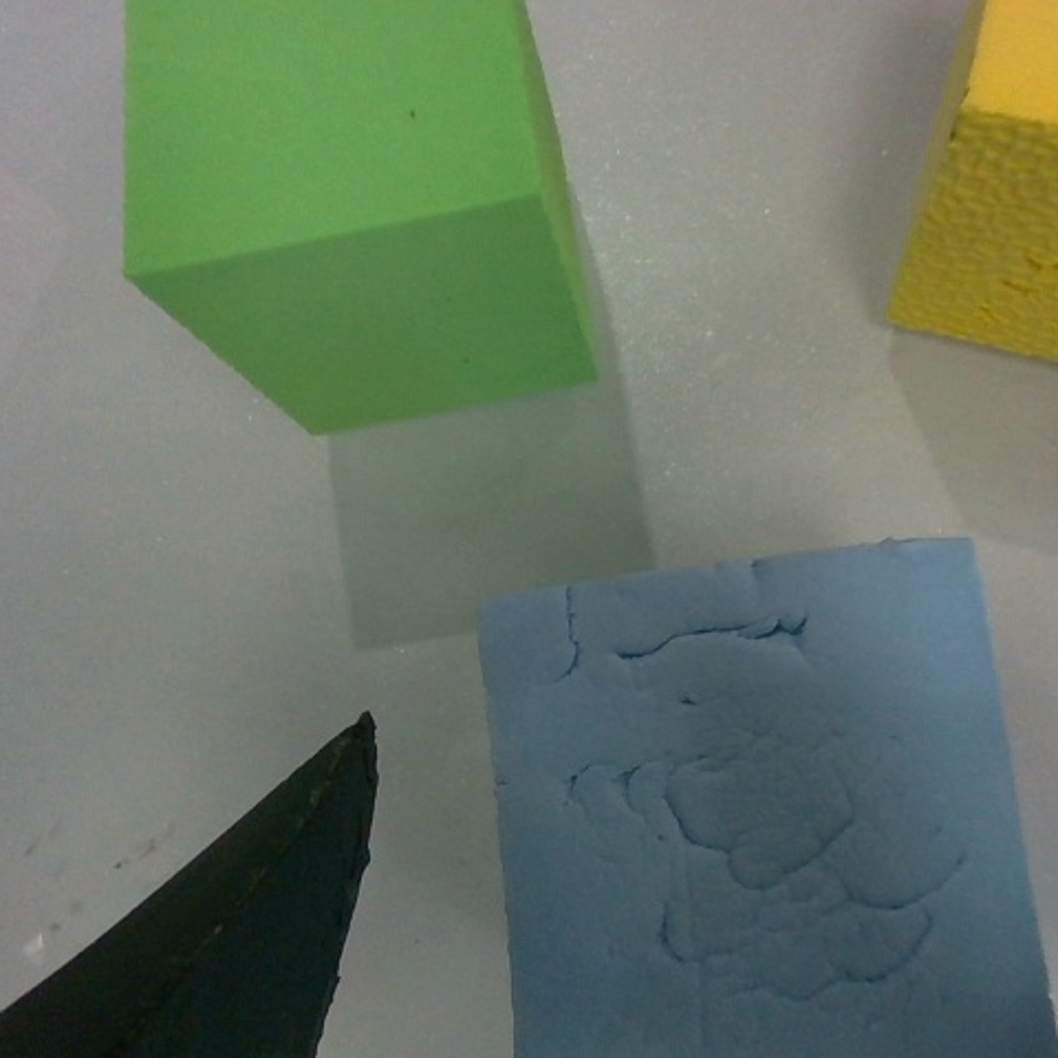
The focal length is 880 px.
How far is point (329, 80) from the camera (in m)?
0.132
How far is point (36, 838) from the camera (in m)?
0.175
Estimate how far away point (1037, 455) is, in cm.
17.6
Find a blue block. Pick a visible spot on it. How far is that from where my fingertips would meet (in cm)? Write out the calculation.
Where the fingertips would meet: at (703, 736), depth ≈ 10.0 cm
Blue block: at (761, 849), depth ≈ 9.8 cm
Ahead = object depth - fingertip depth = 9.8 - 10.0 = -0.2 cm
Right of the fingertips ≈ 0.6 cm
Down from the fingertips ≈ 1.2 cm
Straight-line distance = √(ahead² + right² + down²) = √((-0.2)² + 0.6² + 1.2²) = 1.4 cm
